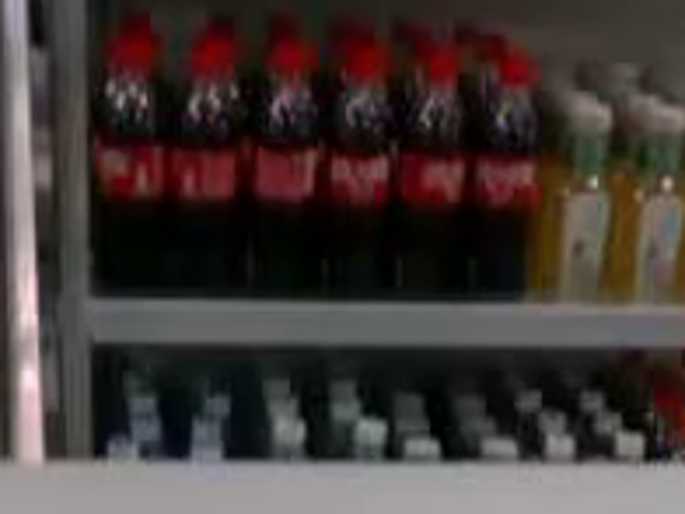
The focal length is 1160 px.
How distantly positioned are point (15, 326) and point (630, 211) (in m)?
0.583

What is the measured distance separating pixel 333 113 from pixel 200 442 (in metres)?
0.349

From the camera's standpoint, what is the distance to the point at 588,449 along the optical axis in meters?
1.199

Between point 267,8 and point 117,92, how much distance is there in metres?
0.350

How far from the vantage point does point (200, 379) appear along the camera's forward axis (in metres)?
1.316

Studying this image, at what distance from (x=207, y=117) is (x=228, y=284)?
15.8 cm

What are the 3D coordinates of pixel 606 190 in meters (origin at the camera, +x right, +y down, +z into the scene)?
(0.253, -0.061, 1.132)

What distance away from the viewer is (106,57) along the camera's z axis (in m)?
1.148

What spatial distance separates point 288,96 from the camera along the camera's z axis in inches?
42.81

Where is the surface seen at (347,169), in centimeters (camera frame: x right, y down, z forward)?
(0.5, -7.8, 109.6)

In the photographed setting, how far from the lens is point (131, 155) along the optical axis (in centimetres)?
106.4

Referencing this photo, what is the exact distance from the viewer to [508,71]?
1119 mm

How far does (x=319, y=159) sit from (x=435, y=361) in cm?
36.5

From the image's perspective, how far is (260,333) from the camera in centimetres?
109.2

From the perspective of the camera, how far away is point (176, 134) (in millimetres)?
1085

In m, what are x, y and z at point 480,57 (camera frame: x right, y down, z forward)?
(0.134, -0.190, 1.168)

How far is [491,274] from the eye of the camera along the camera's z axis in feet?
3.755

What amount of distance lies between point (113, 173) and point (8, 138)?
148mm
